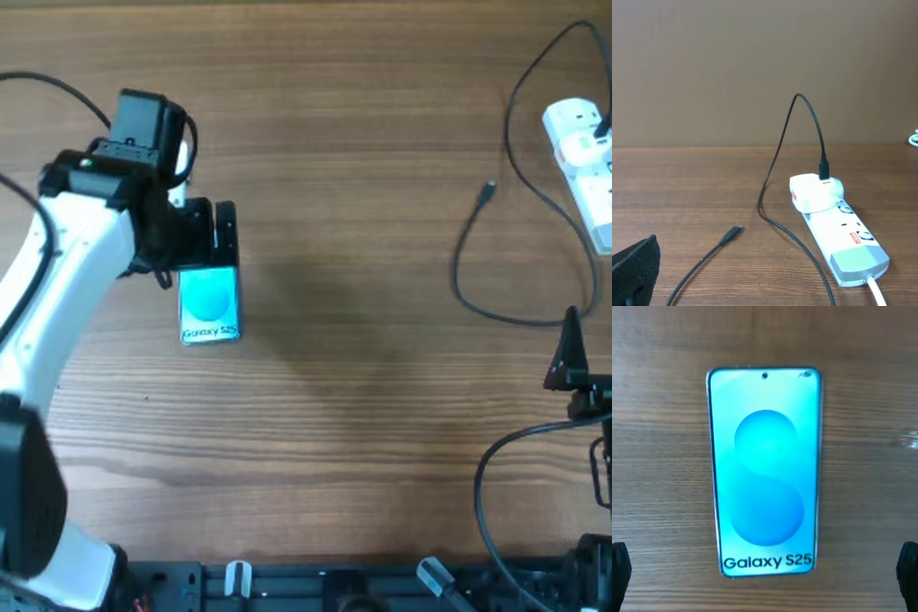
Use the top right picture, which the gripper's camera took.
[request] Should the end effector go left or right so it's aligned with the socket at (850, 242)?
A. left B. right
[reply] B.
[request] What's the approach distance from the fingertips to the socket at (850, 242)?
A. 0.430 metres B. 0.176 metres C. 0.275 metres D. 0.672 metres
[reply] B.
